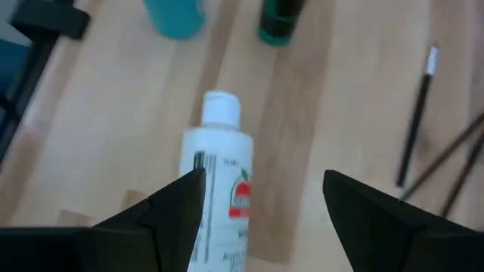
The lateral correction needed for the smaller teal bottle @ 177,15 is to the left.
The side-to-side move that centers the gripper on the white bottle @ 217,147 is 0.026 m to the left.
Relative to where the jaws point in the wrist view, the smaller teal bottle @ 177,15 is 0.078 m up.
